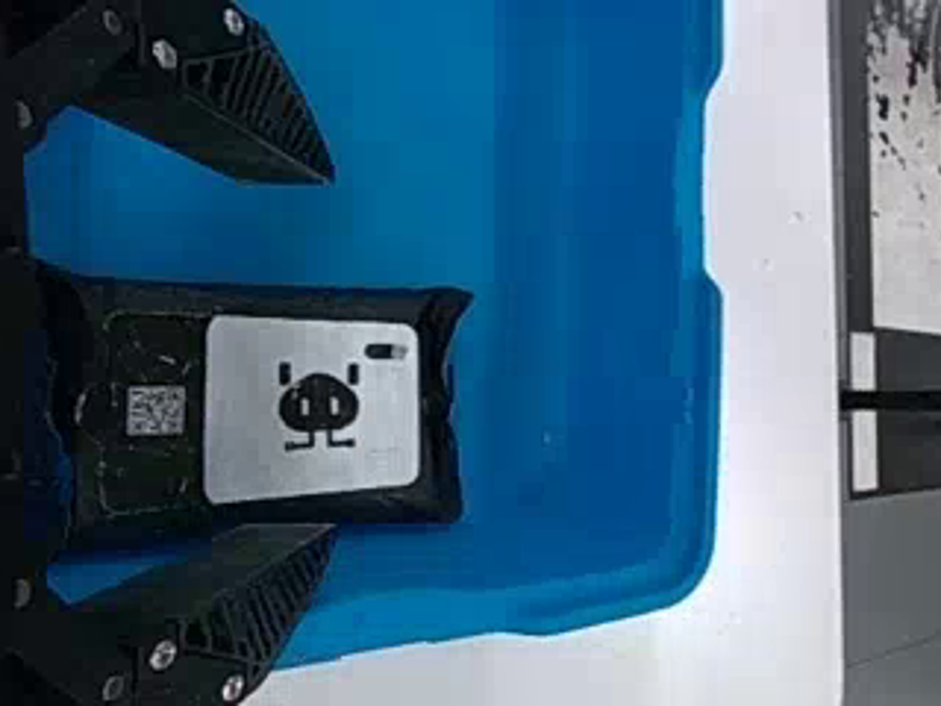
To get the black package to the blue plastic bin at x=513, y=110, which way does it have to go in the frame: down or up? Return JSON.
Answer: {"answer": "up"}
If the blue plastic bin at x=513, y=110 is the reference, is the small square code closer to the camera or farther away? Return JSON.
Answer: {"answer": "closer"}
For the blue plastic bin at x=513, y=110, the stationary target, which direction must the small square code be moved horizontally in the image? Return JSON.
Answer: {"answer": "right"}
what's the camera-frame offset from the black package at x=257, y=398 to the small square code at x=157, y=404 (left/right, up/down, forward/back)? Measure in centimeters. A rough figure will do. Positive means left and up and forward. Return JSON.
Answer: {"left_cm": 2, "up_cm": 0, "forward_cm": -1}
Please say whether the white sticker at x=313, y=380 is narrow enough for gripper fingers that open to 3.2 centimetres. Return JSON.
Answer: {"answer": false}
